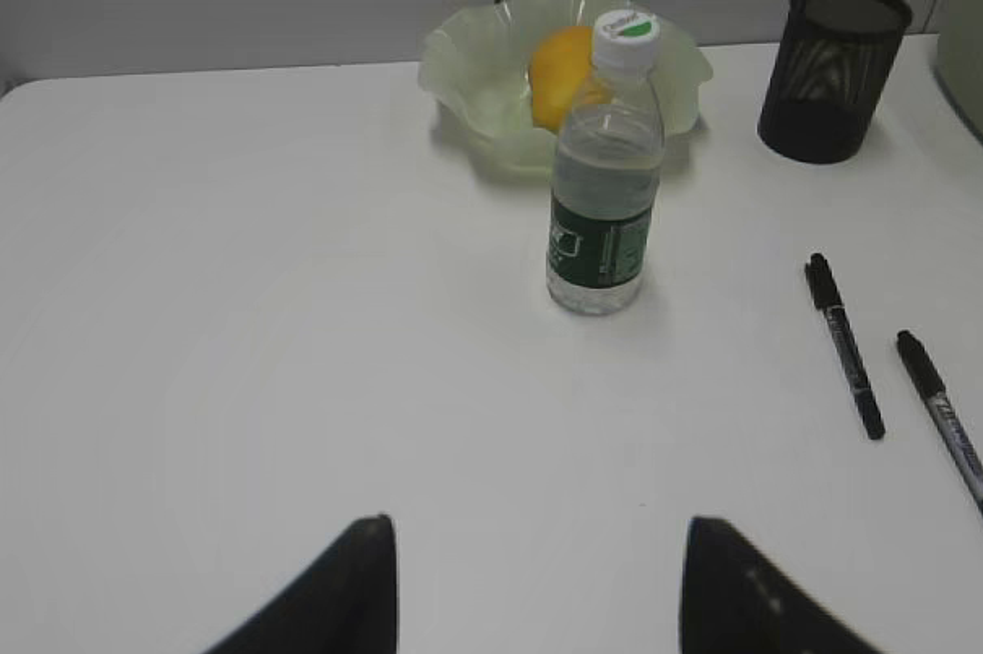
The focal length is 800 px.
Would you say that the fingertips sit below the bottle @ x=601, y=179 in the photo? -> Yes
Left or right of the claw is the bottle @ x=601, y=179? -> Right
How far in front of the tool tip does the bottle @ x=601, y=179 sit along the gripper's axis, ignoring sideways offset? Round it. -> 32 centimetres
